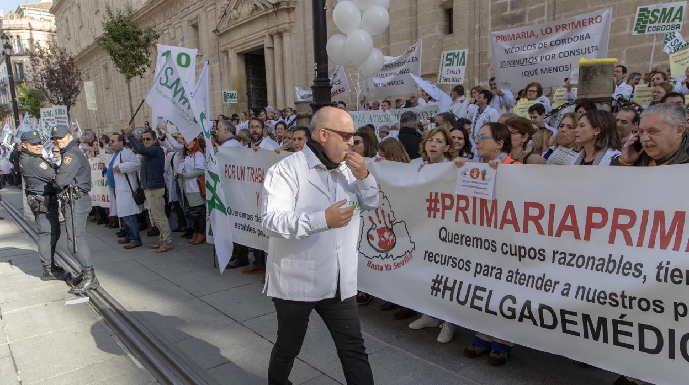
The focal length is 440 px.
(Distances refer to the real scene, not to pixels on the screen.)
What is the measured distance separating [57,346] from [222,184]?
2488mm

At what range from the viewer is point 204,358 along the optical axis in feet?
11.5

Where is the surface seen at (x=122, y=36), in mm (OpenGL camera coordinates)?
(-9861, 6938, -19453)

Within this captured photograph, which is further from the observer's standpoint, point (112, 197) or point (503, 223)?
point (112, 197)

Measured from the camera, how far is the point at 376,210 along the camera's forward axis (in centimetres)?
400

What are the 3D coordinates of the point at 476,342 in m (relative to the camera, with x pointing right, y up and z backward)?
(1.01, -1.15, -3.34)

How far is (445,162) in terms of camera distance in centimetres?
339

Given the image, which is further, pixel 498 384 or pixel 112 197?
pixel 112 197

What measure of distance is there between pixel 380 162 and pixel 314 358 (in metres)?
1.77

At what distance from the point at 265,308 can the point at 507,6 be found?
9.18 m

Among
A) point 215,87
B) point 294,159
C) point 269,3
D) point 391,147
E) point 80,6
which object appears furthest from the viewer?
point 80,6

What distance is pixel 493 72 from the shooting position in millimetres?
10477

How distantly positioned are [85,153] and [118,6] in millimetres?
29712

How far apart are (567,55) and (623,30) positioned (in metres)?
2.80

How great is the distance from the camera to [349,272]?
245 centimetres

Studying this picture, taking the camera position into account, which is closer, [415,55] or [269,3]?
[415,55]

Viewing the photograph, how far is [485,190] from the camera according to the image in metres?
3.11

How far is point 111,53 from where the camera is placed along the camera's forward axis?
19.8 metres

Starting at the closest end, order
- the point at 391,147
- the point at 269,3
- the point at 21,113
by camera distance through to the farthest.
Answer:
the point at 391,147 → the point at 269,3 → the point at 21,113

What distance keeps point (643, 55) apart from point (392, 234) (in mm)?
7426

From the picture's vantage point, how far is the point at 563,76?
6.84 m

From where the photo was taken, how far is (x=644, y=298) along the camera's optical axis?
95.3 inches

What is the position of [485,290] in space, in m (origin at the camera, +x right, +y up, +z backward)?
(1.00, -0.70, -3.10)
